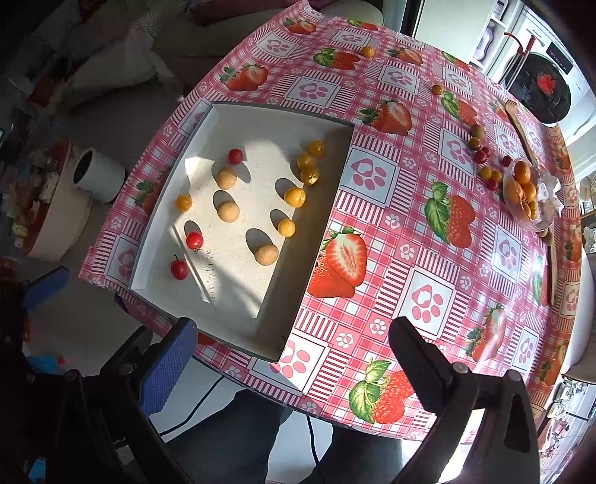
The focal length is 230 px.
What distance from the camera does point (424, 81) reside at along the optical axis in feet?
0.953

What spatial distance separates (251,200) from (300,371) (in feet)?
0.691

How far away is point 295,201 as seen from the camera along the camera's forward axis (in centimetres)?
24.8

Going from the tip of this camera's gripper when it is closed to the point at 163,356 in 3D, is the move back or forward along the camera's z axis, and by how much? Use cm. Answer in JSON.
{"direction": "back", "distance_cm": 5.6}

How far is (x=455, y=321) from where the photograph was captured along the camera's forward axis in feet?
0.748

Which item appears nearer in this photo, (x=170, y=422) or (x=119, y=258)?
(x=119, y=258)

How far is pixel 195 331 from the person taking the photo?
0.335 feet

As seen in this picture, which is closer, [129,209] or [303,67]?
[129,209]

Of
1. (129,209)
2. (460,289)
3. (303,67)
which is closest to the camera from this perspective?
(460,289)

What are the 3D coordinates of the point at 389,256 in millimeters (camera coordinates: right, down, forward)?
(113, 2, 250)

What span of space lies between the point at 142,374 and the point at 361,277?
0.758ft

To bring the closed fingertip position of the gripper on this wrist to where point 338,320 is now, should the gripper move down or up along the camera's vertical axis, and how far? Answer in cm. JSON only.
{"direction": "down", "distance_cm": 3.7}

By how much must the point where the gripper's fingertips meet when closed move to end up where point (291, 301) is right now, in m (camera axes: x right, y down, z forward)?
(-0.002, 0.015, 0.119)

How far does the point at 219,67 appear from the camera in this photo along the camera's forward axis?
27.1cm

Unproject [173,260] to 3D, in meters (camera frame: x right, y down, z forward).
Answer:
(-0.152, 0.007, 0.268)

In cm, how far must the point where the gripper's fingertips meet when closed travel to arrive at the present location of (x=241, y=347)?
12.2

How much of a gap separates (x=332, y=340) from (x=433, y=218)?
0.645 ft

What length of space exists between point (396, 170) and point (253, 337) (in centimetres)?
27.6

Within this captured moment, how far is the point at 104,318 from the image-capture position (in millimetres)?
865

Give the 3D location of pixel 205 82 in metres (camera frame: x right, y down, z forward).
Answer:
(-0.137, -0.272, 0.266)

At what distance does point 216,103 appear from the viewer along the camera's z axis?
0.268 meters

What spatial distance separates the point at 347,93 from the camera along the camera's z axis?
0.966 ft

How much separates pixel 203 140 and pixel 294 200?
177 mm

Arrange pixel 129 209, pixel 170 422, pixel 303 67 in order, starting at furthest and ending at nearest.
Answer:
pixel 170 422, pixel 303 67, pixel 129 209

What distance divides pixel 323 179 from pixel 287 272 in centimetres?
12.0

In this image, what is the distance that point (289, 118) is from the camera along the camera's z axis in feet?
0.883
